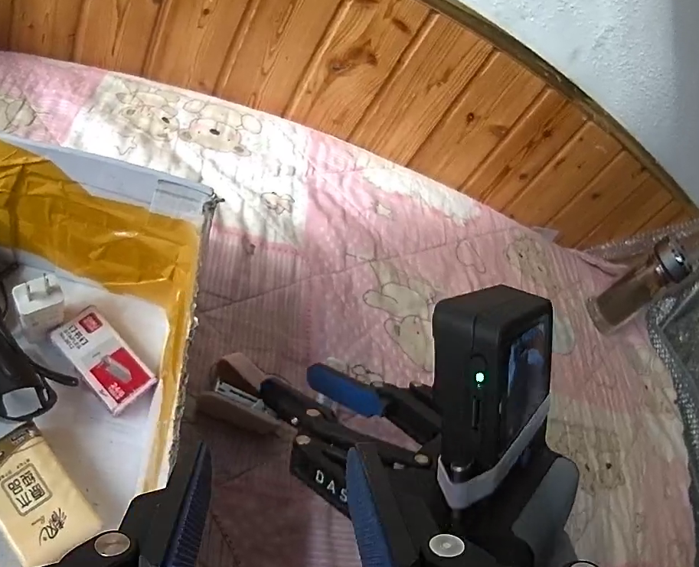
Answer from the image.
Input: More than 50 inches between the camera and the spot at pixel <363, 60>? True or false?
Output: False.
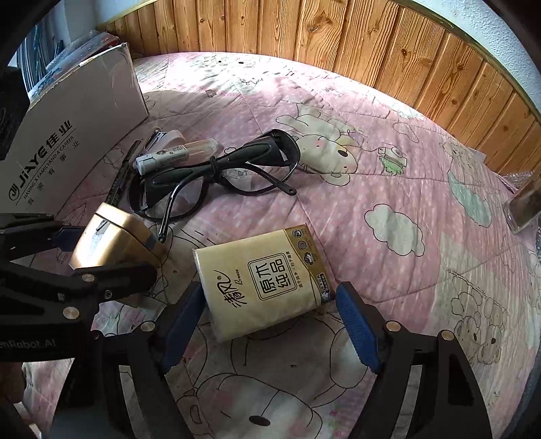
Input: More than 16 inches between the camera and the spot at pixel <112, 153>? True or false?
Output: False.
